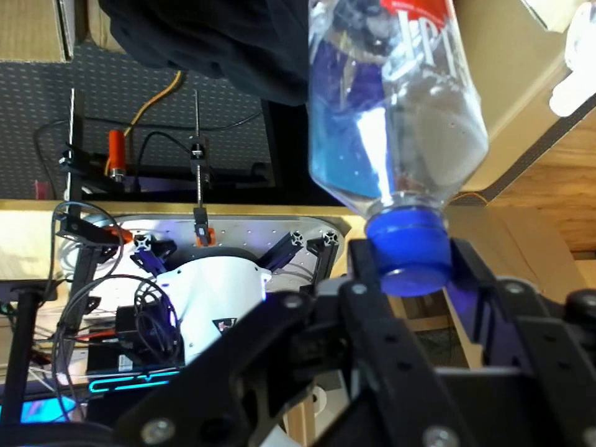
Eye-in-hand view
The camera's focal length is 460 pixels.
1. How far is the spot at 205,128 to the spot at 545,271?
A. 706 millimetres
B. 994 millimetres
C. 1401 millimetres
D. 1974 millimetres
D
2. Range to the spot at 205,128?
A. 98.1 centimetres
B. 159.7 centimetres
B
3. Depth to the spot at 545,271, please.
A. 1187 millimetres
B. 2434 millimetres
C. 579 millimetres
B
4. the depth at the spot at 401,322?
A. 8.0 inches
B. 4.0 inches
B
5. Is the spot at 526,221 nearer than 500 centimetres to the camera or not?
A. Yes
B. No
A
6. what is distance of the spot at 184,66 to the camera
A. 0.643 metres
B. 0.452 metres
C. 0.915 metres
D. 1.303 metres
A
